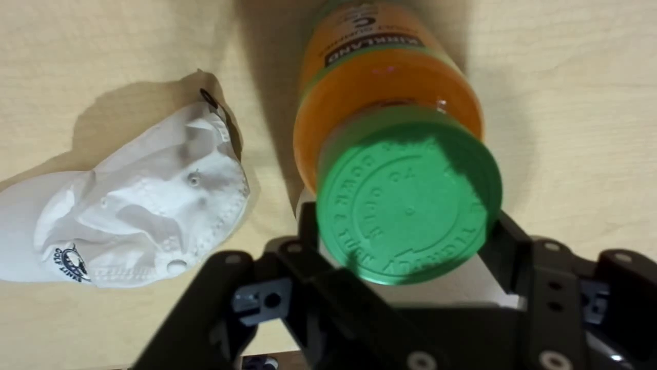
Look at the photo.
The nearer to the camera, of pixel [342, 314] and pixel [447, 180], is pixel [342, 314].
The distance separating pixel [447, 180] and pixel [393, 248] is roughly 34 millimeters.
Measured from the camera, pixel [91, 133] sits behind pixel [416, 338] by 263 millimeters.
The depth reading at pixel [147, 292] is 473 millimeters.
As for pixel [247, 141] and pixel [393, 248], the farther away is pixel [247, 141].
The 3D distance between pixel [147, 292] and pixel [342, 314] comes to 464 millimeters.
